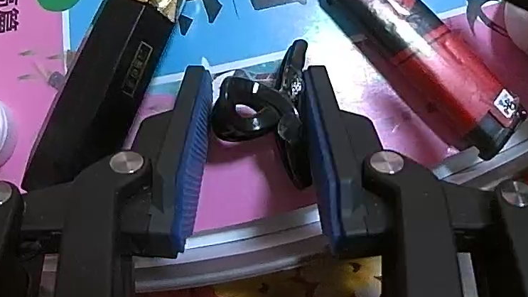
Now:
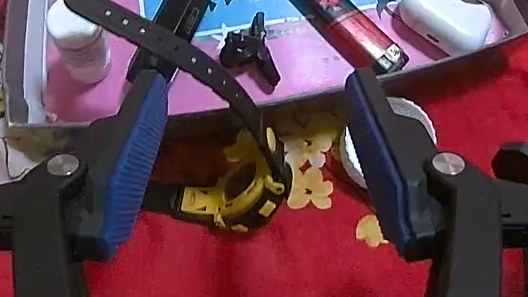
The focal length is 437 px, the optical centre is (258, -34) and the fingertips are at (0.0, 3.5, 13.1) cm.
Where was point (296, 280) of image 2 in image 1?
out of view
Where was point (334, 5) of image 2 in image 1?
[405, 19]
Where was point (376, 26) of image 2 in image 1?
[475, 54]
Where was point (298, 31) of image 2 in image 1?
[339, 70]
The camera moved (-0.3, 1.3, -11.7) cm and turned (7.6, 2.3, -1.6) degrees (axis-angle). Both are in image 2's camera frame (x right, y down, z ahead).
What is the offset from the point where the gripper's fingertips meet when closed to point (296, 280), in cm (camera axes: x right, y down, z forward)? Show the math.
Match in image 1: out of view, so can't triangulate
Depth by eye ≈ 16.1 cm
Right of the camera ≈ 1.7 cm
Down from the camera ≈ 14.3 cm
Offset = (right, down, depth) - fingertips = (1.7, 14.3, 16.1) - (0.0, 3.5, 13.1) = (1.7, 10.8, 3.0) cm
If I closed now, would that point be between the fingertips? no
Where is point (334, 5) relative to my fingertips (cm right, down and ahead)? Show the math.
Match in image 1: (405, 19)
Lens distortion: small
Without the rotation = (405, 19) rotated by (-7.6, -2.3, 1.6) degrees = (387, 82)
Shift in y = 82 - 5 = 77 px
Pixels from centre = 82 - (-34) = 116 px
Depth = (focal length × move down - pixels from centre × move ahead) / shift = (437 × 1.3 - 116 × (-11.7)) / 77 = (568.1 - (-1357.2)) / 77 = 1925.3 / 77 = 25.0 cm
Right of the camera = (x - centre x) × depth / focal length = (334 - 258) × 25.0 / 437 = 4.3 cm
Down from the camera = (y - centre y) × depth / focal length = (5 - (-34)) × 25.0 / 437 = 2.2 cm
Offset = (right, down, depth) - fingertips = (4.3, 2.2, 25.0) - (0.0, 3.5, 13.1) = (4.3, -1.3, 11.9) cm
If I closed now, would that point be between the fingertips? no
